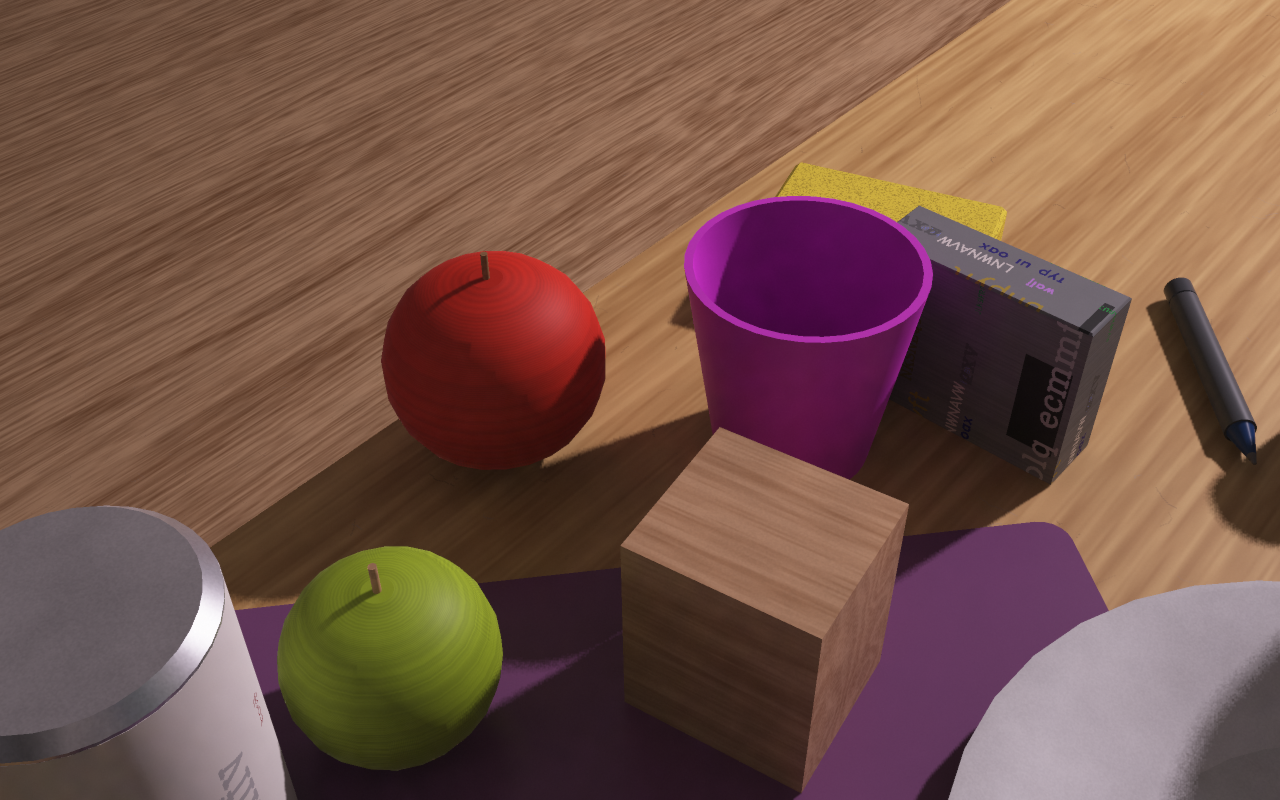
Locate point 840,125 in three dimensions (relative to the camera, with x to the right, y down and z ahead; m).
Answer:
(0.103, -0.141, 0.676)

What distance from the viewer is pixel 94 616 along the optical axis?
30.0 cm

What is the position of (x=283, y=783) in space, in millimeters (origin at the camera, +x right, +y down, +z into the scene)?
(-96, 103, 356)

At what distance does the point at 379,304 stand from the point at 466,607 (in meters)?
1.438

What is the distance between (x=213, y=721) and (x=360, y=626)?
0.201 ft

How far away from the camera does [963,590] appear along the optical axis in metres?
0.445

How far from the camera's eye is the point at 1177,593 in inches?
16.53

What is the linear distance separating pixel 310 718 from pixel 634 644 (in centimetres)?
9.4

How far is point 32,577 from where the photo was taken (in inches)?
12.14

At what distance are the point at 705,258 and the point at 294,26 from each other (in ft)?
6.927

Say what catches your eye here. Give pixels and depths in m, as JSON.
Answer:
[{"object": "cup", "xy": [804, 293], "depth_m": 0.498}, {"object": "block", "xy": [758, 603], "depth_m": 0.349}]

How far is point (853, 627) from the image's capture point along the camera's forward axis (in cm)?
36.9

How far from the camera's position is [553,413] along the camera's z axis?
45.5 centimetres

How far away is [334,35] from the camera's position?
92.57 inches

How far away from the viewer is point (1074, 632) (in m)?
0.409

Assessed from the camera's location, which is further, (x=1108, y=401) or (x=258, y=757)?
(x=1108, y=401)

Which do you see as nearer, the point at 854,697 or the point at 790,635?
the point at 790,635

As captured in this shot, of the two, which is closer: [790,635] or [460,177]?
[790,635]
